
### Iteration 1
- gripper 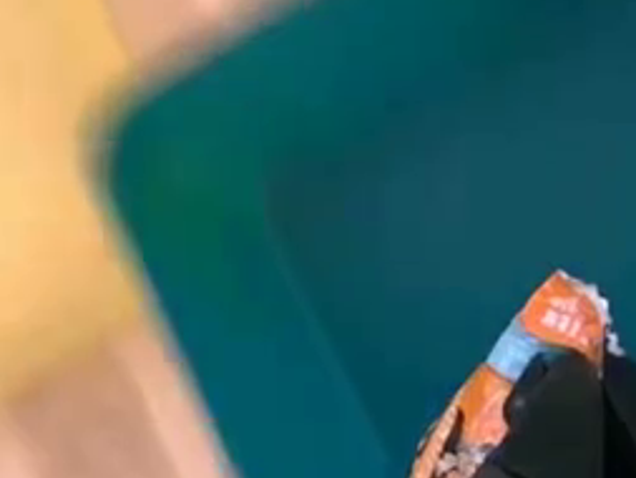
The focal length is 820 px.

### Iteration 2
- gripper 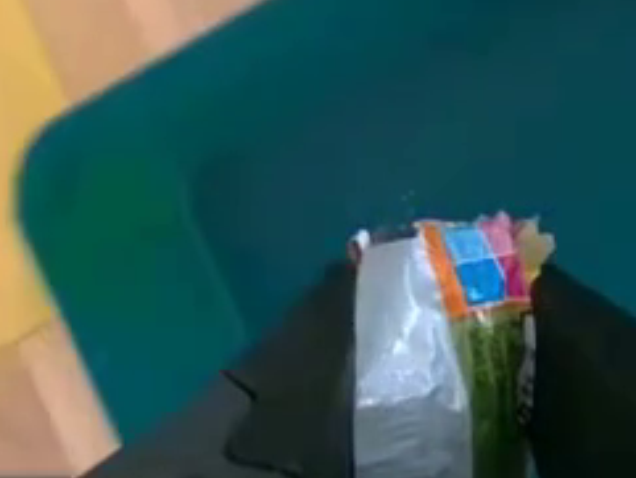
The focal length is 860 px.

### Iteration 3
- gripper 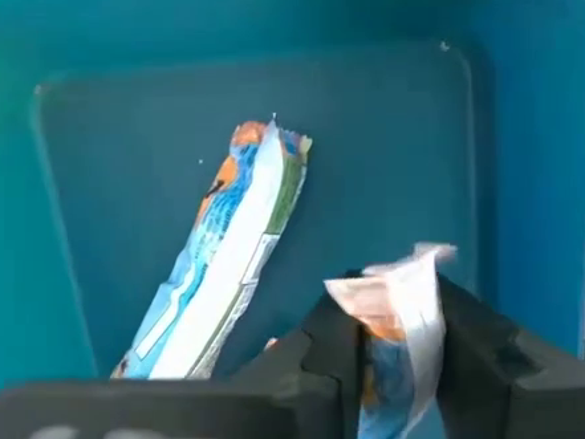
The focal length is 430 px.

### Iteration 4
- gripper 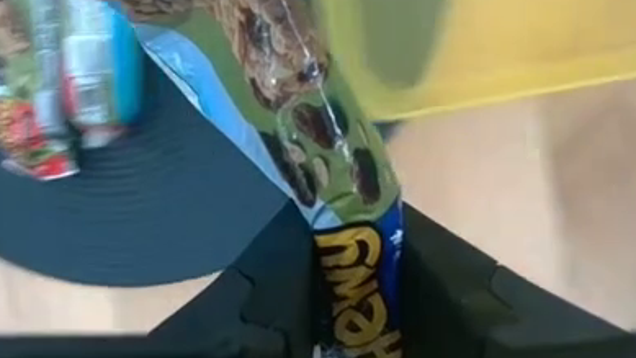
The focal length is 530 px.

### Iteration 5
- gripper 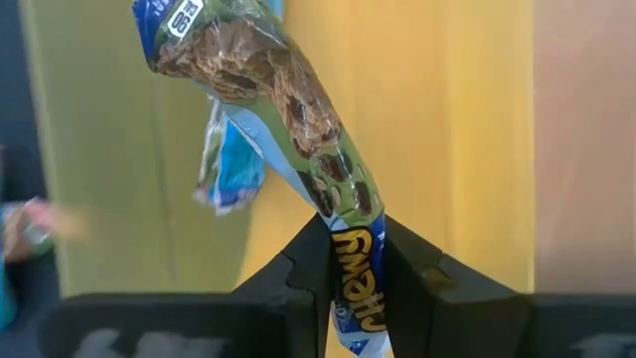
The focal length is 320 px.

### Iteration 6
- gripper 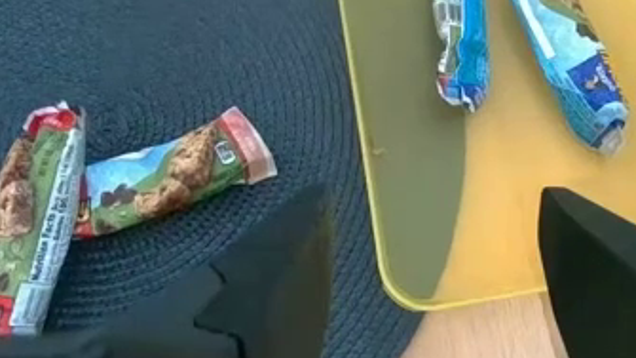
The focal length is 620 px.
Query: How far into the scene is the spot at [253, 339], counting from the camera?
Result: 6.3cm.
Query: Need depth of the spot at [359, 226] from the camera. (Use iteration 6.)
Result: 30.8cm.
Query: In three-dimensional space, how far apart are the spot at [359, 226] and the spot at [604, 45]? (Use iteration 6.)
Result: 17.2cm.
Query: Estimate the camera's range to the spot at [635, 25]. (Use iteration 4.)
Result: 22.0cm.
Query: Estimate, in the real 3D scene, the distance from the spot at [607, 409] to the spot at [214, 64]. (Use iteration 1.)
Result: 16.8cm.
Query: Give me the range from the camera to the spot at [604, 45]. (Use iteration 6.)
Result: 32.4cm.
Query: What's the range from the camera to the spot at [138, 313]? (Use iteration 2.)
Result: 21.0cm.
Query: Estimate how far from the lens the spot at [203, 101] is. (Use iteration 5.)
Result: 18.6cm.
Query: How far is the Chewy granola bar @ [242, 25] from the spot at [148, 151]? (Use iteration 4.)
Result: 21.0cm.
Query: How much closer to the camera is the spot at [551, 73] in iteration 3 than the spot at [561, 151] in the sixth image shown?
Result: 20.2cm.
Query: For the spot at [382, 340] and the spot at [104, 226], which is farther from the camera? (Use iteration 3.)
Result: The spot at [104, 226].
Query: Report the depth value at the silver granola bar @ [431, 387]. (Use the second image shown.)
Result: 8.2cm.
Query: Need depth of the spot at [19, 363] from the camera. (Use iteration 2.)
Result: 26.7cm.
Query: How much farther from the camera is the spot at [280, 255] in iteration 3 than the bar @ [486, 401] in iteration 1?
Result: 6.9cm.
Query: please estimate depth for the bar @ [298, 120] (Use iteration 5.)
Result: 8.0cm.
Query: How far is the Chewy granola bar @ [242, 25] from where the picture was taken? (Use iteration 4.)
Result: 7.9cm.
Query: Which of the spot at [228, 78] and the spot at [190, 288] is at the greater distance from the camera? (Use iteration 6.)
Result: The spot at [228, 78].
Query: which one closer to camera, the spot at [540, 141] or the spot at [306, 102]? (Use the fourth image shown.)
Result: The spot at [306, 102].
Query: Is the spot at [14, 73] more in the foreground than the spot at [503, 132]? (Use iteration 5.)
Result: No.
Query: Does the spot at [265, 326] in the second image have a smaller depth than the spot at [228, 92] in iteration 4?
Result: No.
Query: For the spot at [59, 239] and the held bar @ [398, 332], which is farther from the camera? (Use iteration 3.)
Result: The spot at [59, 239].
